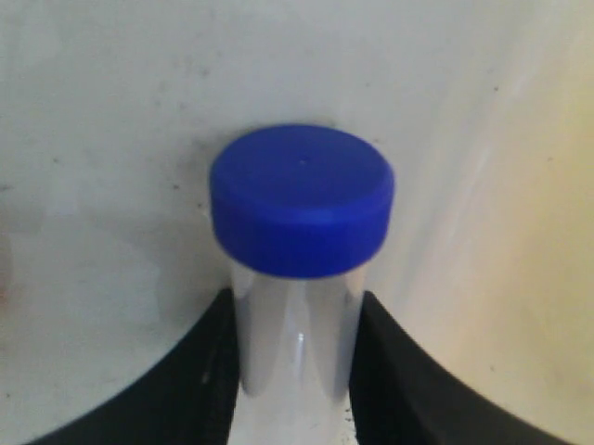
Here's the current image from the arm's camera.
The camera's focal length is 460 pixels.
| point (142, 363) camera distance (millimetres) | 118 |
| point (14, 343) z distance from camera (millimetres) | 105 |
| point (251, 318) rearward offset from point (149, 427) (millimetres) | 32 |
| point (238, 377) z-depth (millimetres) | 77 |
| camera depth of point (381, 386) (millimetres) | 79 |
